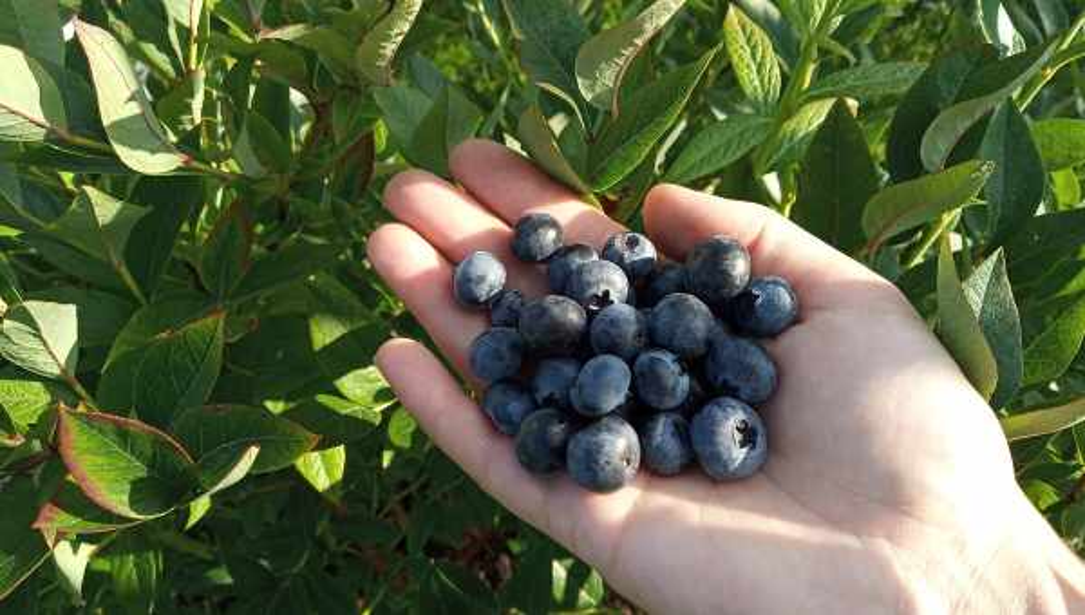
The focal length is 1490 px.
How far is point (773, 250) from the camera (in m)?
0.357
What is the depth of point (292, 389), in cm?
33.5
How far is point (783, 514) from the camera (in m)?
0.327
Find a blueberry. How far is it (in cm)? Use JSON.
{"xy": [729, 440], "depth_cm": 32.8}
